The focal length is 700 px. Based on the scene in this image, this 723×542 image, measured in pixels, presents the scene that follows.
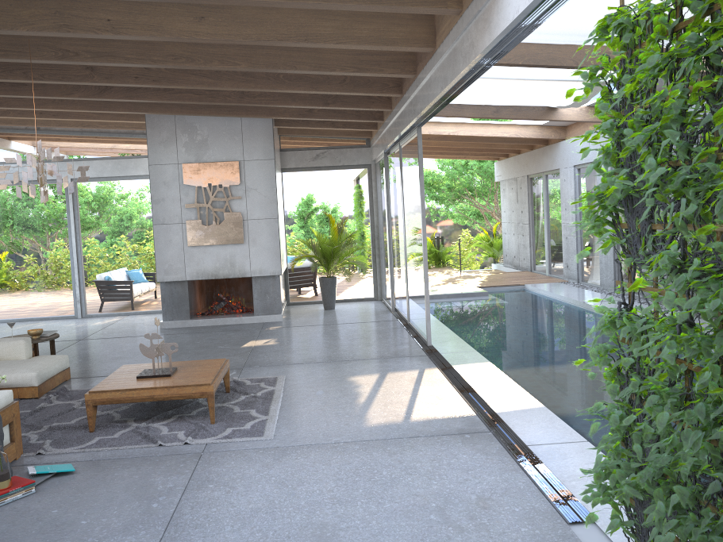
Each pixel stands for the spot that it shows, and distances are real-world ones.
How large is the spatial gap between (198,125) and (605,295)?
7706mm

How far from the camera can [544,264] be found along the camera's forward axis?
56.5ft

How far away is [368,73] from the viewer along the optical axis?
744 cm

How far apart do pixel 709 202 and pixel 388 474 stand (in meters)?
3.02

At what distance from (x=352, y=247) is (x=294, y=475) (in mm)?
8040

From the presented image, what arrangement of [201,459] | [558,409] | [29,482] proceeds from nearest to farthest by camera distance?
[29,482] < [201,459] < [558,409]

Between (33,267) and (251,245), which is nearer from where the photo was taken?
(251,245)

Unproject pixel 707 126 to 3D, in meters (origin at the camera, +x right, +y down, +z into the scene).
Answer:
(1.01, -0.42, 2.06)

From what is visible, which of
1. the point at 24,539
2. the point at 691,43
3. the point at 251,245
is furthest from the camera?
the point at 251,245

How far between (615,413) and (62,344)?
9.57 m

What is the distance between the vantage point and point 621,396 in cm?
263

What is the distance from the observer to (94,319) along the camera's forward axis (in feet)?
43.5

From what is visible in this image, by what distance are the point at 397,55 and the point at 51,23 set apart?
3.37 metres

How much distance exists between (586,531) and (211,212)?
8.92 metres

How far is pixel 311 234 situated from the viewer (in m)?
13.8

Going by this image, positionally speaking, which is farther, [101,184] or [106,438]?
[101,184]

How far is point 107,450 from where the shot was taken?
5.35m

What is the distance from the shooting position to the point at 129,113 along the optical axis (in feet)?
38.6

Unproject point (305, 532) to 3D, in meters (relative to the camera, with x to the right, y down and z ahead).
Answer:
(-0.30, 1.40, 3.77)

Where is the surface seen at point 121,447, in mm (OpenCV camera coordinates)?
(-1830, 1345, 5389)

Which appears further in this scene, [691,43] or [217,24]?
[217,24]

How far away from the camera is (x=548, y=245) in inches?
661

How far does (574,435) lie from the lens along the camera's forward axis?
5.15m
